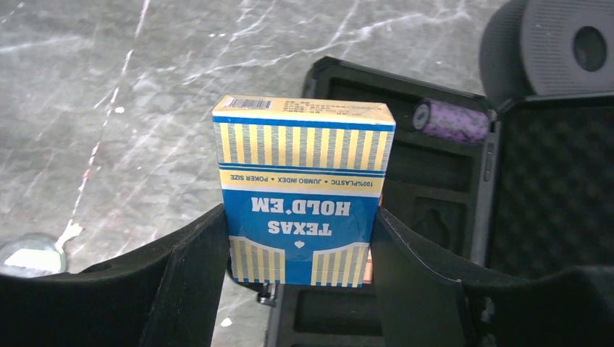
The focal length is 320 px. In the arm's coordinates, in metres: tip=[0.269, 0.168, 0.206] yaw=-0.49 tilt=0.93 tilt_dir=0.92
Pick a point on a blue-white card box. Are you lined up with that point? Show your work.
Blue-white card box: pixel (302, 187)
Spot straight below the gripper: (300, 211)
Offset right in the picture ~ -0.003 m
Offset up in the picture ~ 0.012 m
Picture right, in the arm's axes = (cos(yaw), sin(yaw)) = (cos(-0.49), sin(-0.49)) = (0.882, -0.471)
Picture up, in the arm's axes = (-sin(yaw), cos(yaw)) = (0.471, 0.882)
Move = offset right * picture right + offset up * picture up = -0.003 * (0.882, -0.471) + 0.012 * (0.471, 0.882) = (0.003, 0.012) m
Goal = tip + move = (0.269, 0.168) + (0.003, 0.012) = (0.272, 0.180) m
Distance to move = sqrt(0.003**2 + 0.012**2) = 0.012 m
Lined up (within 0.02 m)? 0.012 < 0.02, so yes
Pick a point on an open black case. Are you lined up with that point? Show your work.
Open black case: pixel (434, 187)
Spot straight below the gripper: (300, 211)
Offset right in the picture ~ 0.180 m
Offset up in the picture ~ 0.010 m
Picture right, in the arm's axes = (cos(yaw), sin(yaw)) = (cos(-0.49), sin(-0.49)) = (0.882, -0.471)
Picture up, in the arm's axes = (-sin(yaw), cos(yaw)) = (0.471, 0.882)
Move = offset right * picture right + offset up * picture up = 0.180 * (0.882, -0.471) + 0.010 * (0.471, 0.882) = (0.163, -0.076) m
Goal = tip + move = (0.269, 0.168) + (0.163, -0.076) = (0.432, 0.092) m
Distance to move = sqrt(0.163**2 + (-0.076)**2) = 0.180 m
Lined up (within 0.02 m)? 0.180 >= 0.02, so no
